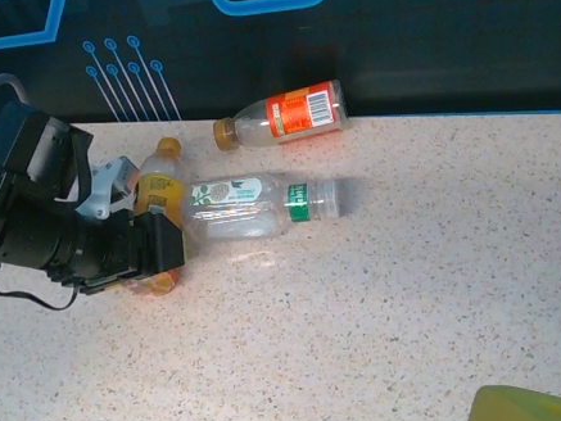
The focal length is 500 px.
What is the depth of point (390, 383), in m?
0.414
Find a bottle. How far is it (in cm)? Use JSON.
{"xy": [313, 111], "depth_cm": 56.8}
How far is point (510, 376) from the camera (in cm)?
38.8
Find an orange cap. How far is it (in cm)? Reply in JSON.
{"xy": [225, 127], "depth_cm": 61.7}
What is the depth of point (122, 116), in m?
0.778
